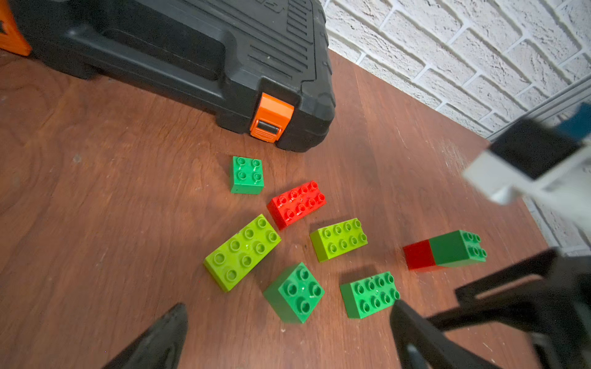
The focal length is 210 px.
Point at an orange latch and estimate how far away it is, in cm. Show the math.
Pixel: (274, 114)
Edge pixels: (255, 113), (286, 125)
Size in pixels = sqrt((286 - 255)**2 + (125 - 113)**2) = 33 px
Physical size ~ 3.6 cm
Distance from the camera = focal length * physical size / size in pixels = 210 * 3.6 / 33 = 22.9 cm
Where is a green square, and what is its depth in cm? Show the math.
Pixel: (247, 181)
Edge pixels: (246, 193), (248, 158)
Size in pixels = sqrt((248 - 246)**2 + (193 - 158)**2) = 35 px
Physical size ~ 3.6 cm
Distance from the camera = focal length * physical size / size in pixels = 210 * 3.6 / 35 = 21.6 cm
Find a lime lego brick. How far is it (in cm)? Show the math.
Pixel: (237, 256)
Edge pixels: (213, 277), (273, 229)
Size in pixels = sqrt((273 - 213)**2 + (277 - 229)**2) = 77 px
Physical size ~ 6.5 cm
Distance from the camera = focal length * physical size / size in pixels = 210 * 6.5 / 77 = 17.7 cm
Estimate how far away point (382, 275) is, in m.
0.238
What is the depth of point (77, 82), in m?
0.202
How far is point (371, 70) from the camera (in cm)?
54.5
